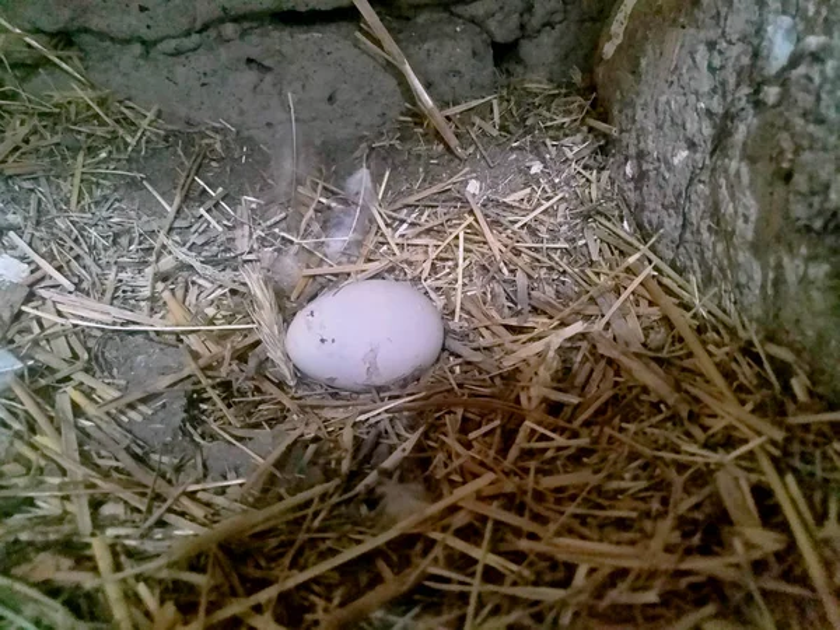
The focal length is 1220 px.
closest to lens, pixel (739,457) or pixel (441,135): Pixel (739,457)
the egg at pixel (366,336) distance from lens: 451 mm
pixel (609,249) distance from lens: 503 mm
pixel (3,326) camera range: 472 mm
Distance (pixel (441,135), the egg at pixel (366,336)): 125 mm
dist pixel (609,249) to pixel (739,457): 116 mm
